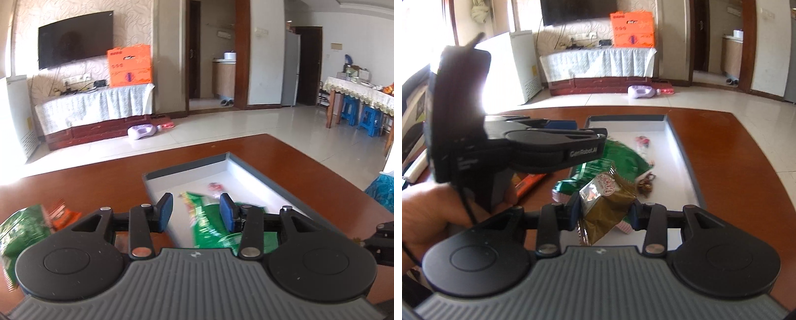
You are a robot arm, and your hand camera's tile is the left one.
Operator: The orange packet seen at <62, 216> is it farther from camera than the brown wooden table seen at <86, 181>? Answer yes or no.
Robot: No
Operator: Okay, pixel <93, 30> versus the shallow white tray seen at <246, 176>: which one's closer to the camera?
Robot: The shallow white tray seen at <246, 176>
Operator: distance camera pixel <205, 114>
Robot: Roughly 253.4 cm
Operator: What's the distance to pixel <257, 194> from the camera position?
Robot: Roughly 30.5 cm
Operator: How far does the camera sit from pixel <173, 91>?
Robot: Roughly 222.4 cm
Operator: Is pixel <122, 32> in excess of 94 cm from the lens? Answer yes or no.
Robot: Yes
